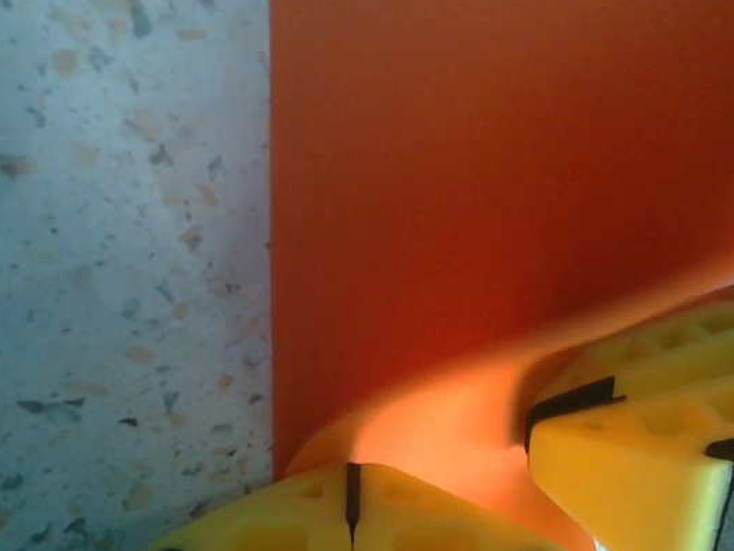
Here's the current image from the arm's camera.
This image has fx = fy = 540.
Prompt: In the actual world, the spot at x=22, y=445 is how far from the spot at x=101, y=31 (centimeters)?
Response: 4.5 cm.

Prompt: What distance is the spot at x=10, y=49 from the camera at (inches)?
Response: 1.9 in.

